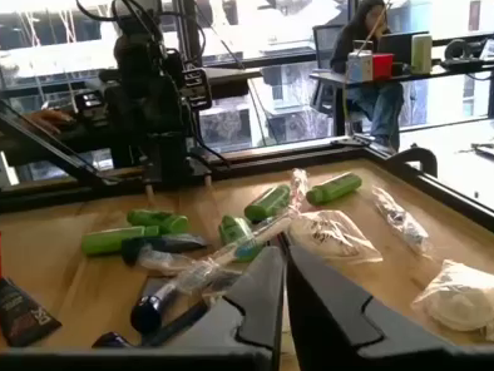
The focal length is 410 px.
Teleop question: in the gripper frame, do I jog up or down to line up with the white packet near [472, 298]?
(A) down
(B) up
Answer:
A
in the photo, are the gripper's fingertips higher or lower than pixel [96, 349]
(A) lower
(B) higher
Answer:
B
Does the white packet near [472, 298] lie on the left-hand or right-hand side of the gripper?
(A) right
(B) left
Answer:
A
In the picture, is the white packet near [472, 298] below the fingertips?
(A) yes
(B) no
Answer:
A
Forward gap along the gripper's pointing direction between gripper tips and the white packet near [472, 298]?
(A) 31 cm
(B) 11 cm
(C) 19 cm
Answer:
C
